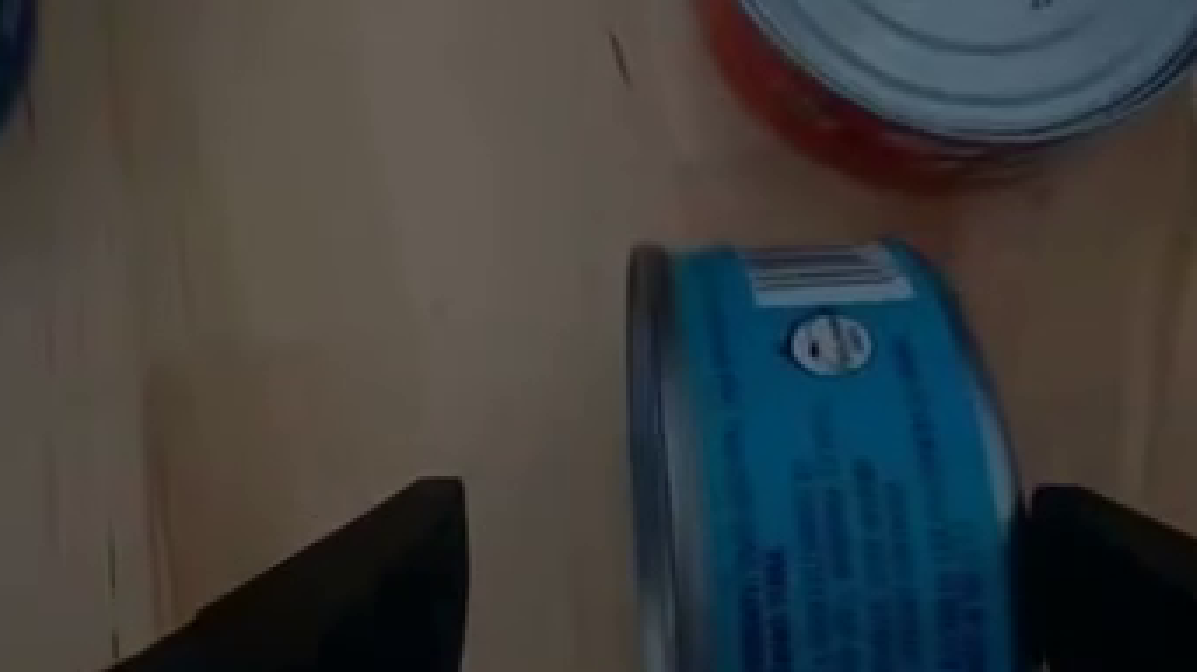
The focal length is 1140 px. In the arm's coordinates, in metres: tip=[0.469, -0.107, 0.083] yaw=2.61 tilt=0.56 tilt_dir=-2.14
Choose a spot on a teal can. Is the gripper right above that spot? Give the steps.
Teal can: at (838, 586)
Where the gripper would land: (766, 543)
Gap right in the image ≈ 0.006 m
Gap up in the image ≈ -0.005 m
Image right, in the arm's axes = (cos(yaw), sin(yaw)) = (cos(2.61), sin(2.61)) = (-0.862, 0.507)
Image up, in the arm's axes = (-sin(yaw), cos(yaw)) = (-0.507, -0.862)
Move = gap right · image right + gap up · image up = 0.006 · (-0.862, 0.507) + (-0.005) · (-0.507, -0.862) = (-0.003, 0.007) m
Target = tip + move = (0.469, -0.107) + (-0.003, 0.007) = (0.466, -0.100) m
Length of the move = √((-0.003)² + 0.007²) = 0.008 m
Lined up (within 0.02 m)? 0.008 < 0.02, so yes
